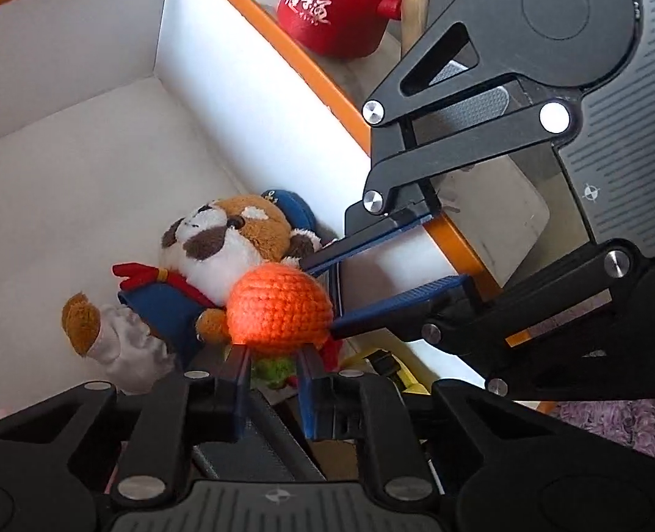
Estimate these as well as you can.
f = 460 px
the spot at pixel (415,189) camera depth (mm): 163
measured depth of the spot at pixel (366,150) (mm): 184
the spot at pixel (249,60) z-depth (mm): 212
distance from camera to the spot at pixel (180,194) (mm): 259
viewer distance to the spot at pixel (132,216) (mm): 242
